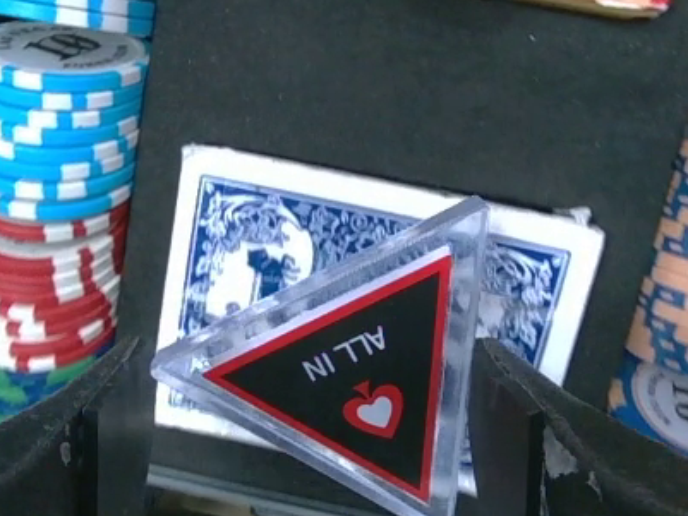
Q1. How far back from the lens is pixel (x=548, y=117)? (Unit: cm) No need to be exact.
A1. The camera is 16 centimetres from pixel (x=548, y=117).

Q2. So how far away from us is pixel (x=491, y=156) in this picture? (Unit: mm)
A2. It's 159 millimetres away.

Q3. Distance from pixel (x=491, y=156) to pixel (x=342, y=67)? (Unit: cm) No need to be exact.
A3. It comes to 4 centimetres.

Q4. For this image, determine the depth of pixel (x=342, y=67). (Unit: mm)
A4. It's about 158 millimetres away.

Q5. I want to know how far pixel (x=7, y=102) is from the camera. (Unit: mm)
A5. I'd estimate 150 millimetres.

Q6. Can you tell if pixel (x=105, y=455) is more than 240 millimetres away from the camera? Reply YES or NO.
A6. NO

